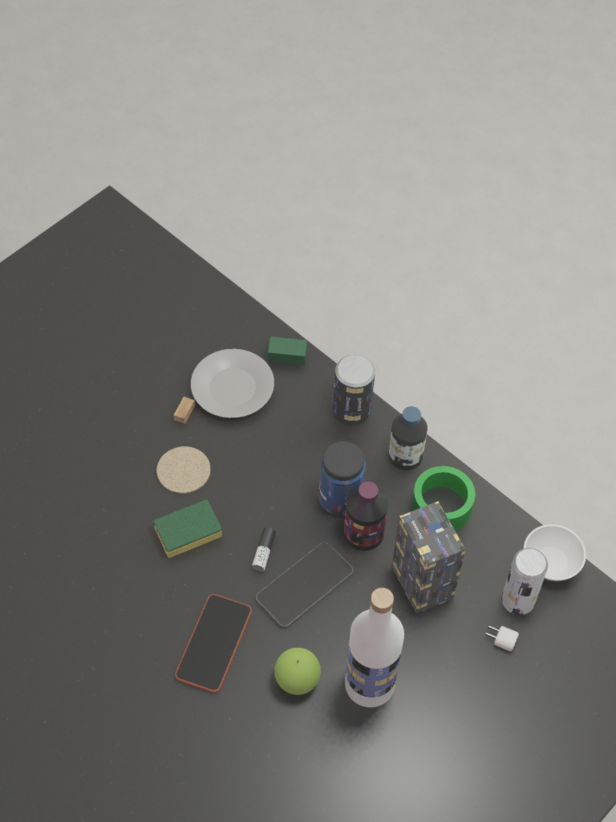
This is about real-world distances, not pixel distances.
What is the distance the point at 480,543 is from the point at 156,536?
20.72 inches

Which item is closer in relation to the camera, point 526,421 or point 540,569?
point 540,569

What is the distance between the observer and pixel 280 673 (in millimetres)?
2019

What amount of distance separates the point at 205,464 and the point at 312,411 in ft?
0.691

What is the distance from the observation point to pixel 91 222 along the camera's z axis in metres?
2.563

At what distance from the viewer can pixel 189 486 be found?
7.371 feet

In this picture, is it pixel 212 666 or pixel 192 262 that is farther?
pixel 192 262

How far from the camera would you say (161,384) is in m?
2.362

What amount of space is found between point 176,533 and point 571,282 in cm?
167.0

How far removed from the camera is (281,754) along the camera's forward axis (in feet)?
6.574

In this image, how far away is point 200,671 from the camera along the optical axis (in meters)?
2.065

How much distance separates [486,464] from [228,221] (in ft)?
3.188

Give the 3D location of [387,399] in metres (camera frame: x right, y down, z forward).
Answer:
(0.191, -0.028, 3.279)

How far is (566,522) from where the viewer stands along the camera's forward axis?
310.1cm

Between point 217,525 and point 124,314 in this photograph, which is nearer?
point 217,525

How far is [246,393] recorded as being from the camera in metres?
2.351

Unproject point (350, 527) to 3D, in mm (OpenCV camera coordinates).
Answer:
(67, 185, 2150)
